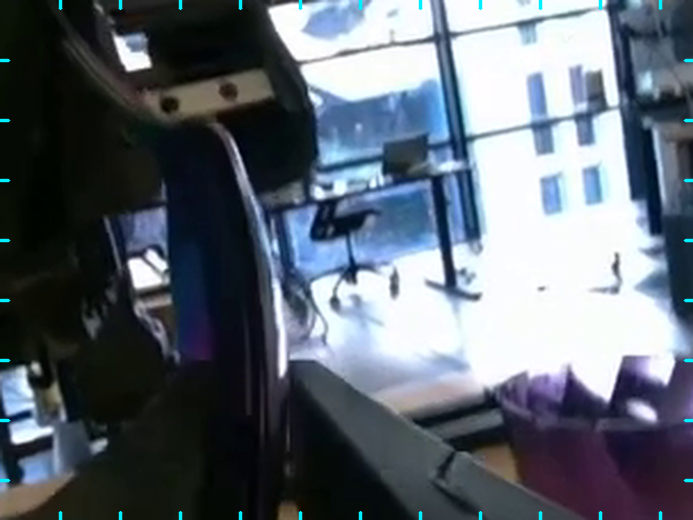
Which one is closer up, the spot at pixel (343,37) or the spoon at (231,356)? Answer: the spoon at (231,356)
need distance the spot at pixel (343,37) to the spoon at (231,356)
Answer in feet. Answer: about 15.8 feet
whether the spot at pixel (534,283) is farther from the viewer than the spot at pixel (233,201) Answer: yes
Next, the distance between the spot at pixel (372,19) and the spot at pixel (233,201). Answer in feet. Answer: about 16.0 feet
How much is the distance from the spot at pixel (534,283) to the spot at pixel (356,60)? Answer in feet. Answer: about 5.6 feet
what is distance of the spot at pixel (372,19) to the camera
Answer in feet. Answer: about 15.5 feet
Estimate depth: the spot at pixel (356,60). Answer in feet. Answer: about 15.5 feet
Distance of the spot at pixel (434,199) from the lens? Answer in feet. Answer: about 15.5 feet
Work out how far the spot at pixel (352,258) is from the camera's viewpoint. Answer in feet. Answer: about 15.3 feet
